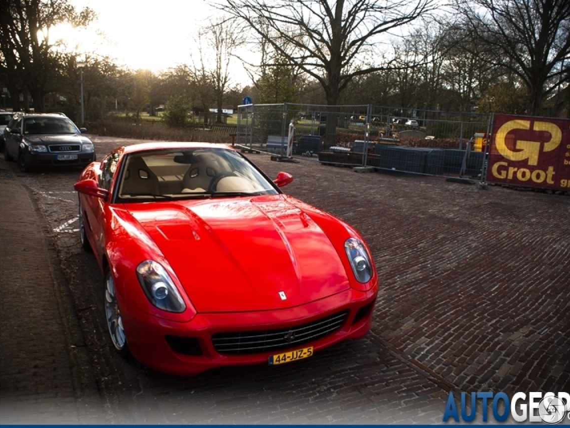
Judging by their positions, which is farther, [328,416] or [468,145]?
[468,145]

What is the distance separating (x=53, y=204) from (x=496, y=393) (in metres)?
8.46

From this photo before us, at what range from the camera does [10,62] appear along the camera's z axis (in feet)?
90.0

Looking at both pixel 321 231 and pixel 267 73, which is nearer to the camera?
pixel 321 231

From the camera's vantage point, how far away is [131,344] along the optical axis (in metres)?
3.17

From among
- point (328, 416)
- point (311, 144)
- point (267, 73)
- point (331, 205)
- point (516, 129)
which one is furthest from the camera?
point (267, 73)

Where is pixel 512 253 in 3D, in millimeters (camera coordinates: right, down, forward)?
(3129, 545, 6635)

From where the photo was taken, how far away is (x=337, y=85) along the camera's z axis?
23.5m

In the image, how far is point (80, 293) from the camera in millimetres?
4764

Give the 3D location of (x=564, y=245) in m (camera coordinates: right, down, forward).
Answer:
(4.19, 0.47, 7.22)

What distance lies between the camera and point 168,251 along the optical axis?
329 cm

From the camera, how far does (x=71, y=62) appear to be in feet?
120

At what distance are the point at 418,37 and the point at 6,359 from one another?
25438 millimetres

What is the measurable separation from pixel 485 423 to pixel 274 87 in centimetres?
3106

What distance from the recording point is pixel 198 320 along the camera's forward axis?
289cm

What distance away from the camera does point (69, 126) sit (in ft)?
47.3

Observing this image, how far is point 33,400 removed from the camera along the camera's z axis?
9.71 ft

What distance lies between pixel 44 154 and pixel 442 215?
10.2m

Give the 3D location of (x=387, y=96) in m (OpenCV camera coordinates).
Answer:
(8.58, -9.78, 40.35)

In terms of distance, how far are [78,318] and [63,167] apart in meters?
11.7

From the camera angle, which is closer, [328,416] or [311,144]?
[328,416]

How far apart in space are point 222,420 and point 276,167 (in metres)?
14.2

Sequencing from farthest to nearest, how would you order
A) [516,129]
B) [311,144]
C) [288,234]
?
[311,144], [516,129], [288,234]
